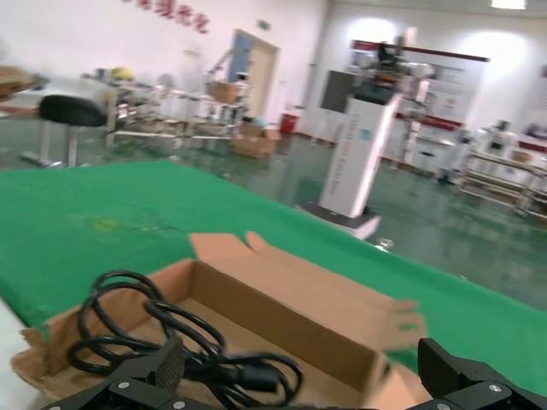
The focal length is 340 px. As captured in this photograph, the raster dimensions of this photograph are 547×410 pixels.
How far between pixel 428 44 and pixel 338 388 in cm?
688.6

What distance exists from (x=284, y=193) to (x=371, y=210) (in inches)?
45.26

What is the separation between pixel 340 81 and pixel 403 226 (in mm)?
3565

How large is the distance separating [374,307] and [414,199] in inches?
175.28

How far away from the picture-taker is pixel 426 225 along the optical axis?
3657mm

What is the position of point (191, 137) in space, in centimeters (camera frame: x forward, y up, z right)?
(530.3, 109.5, -132.2)

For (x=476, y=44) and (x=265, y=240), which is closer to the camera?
(x=265, y=240)

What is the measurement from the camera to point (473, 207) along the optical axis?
485.0 cm

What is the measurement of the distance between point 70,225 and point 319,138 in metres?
6.546

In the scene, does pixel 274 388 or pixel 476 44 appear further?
pixel 476 44

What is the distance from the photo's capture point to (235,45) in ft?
18.312

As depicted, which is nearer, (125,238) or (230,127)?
(125,238)

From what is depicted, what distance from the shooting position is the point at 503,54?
214.14 inches

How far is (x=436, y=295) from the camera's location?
0.571 metres

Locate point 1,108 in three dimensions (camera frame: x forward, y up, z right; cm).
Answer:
(402.1, 120.3, -332.9)

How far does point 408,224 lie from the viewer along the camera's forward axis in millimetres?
3557

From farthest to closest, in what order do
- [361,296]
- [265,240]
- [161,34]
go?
[161,34] > [265,240] > [361,296]

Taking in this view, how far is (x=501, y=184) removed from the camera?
5.303 metres

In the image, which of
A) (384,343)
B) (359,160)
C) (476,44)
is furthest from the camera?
(476,44)

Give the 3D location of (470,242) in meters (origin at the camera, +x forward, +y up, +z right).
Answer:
(3.441, -0.364, 2.021)

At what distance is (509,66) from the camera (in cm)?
542.6

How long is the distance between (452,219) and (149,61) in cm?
444.0

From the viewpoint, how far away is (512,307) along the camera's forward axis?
581 mm
